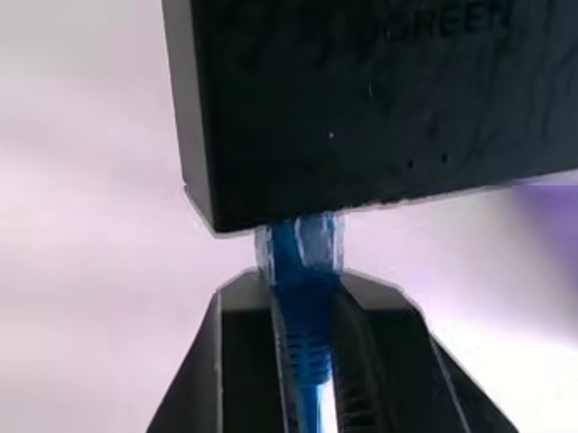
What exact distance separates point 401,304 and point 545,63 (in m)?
0.032

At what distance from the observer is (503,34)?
78mm

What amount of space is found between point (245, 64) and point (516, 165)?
36 millimetres

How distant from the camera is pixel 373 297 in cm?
8.6

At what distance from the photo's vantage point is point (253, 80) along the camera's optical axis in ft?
0.232

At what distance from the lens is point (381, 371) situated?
71 mm

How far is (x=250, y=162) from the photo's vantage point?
73 millimetres

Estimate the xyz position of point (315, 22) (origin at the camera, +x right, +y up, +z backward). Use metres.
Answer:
(0.003, 0.020, -0.071)

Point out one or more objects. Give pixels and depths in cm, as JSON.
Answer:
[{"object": "small black box", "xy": [400, 21], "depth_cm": 7.4}]

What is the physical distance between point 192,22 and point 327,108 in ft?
0.057

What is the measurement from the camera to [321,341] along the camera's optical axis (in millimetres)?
91

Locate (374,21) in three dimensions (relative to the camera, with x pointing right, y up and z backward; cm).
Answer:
(0.9, 2.0, -7.3)

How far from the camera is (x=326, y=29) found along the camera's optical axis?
2.81 inches

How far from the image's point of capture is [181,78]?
7.5 centimetres
